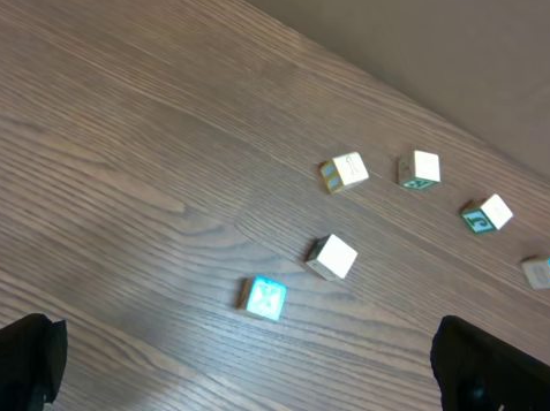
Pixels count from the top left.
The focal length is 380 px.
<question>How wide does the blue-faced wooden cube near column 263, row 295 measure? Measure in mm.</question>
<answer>34 millimetres</answer>
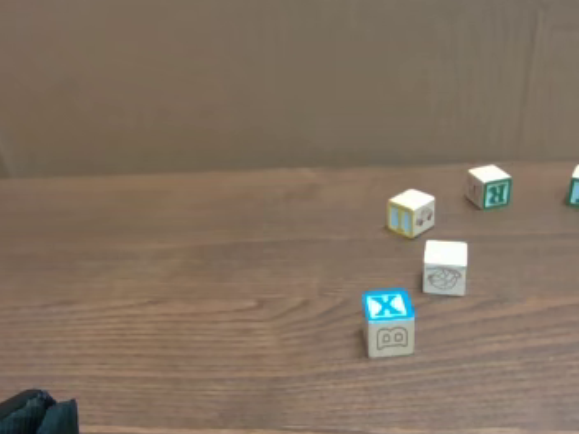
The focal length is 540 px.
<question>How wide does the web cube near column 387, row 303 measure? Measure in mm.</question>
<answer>30 millimetres</answer>
